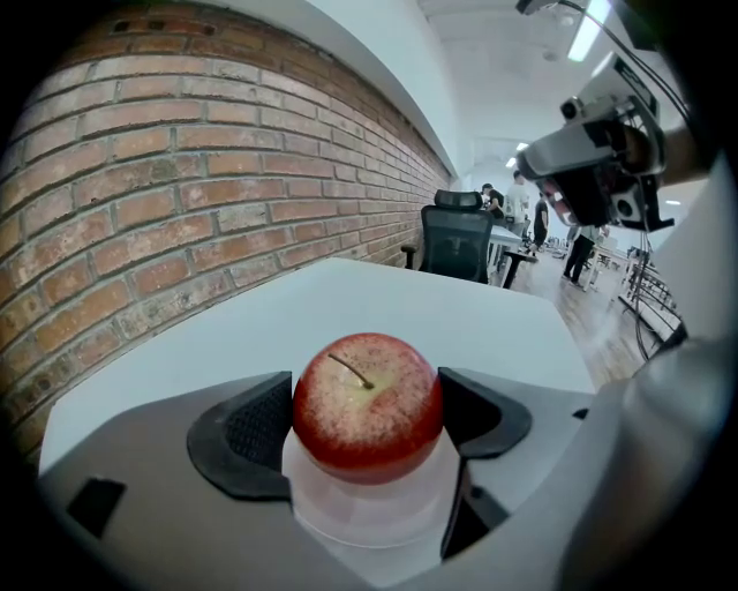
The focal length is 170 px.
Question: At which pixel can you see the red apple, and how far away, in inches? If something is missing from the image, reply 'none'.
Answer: column 367, row 404, 3 in

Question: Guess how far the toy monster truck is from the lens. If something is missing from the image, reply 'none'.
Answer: none

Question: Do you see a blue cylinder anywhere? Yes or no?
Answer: no

